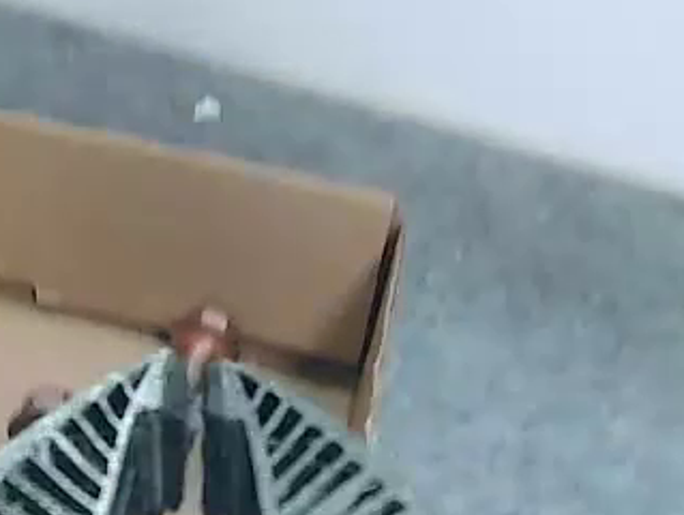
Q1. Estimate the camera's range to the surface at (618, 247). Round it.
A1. About 35 centimetres.

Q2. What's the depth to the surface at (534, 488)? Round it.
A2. About 27 centimetres.

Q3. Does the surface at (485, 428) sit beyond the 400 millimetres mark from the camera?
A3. No.

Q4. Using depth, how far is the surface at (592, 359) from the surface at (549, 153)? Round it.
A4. About 11 centimetres.

